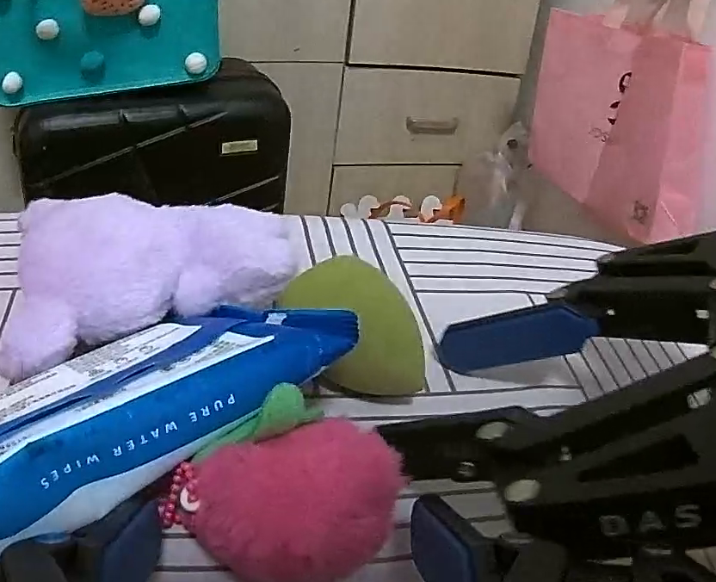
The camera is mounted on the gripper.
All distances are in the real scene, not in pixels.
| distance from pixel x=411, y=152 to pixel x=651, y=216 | 523 mm. |
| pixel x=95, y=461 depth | 132 mm. |
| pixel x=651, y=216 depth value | 725 mm. |
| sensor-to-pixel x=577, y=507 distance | 119 mm. |
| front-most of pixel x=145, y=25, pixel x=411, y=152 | Pixel x=145, y=25. |
